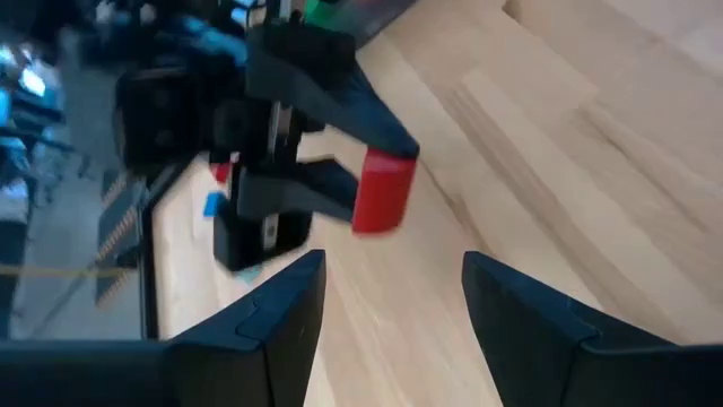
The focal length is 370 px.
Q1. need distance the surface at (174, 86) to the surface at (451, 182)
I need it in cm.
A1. Approximately 22.8 cm

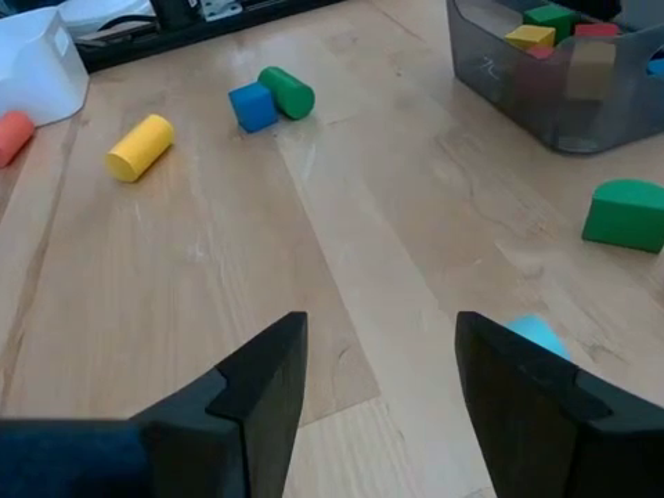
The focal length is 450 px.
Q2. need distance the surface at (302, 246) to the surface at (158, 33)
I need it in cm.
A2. Approximately 47.5 cm

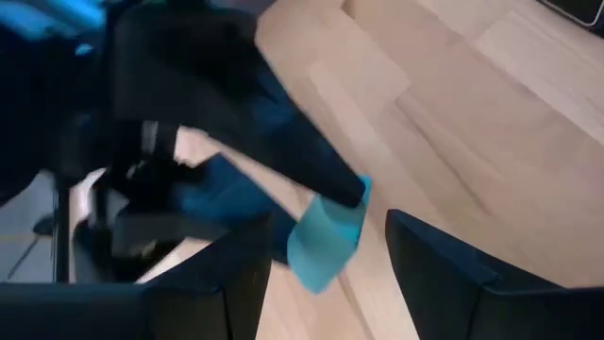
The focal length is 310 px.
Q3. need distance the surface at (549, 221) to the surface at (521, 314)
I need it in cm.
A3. Approximately 16.5 cm

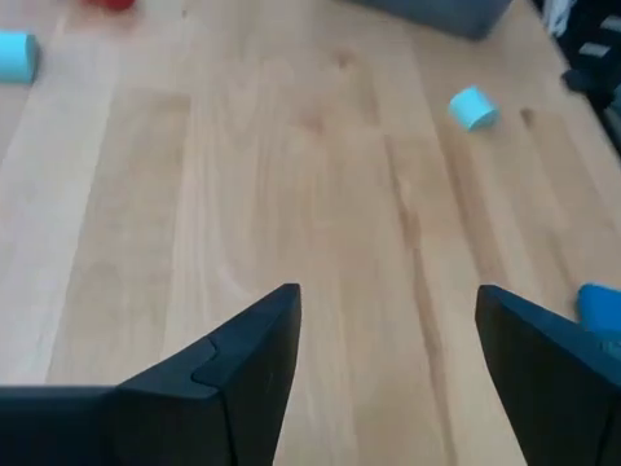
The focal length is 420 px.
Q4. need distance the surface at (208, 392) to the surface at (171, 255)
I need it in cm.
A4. Approximately 18.8 cm

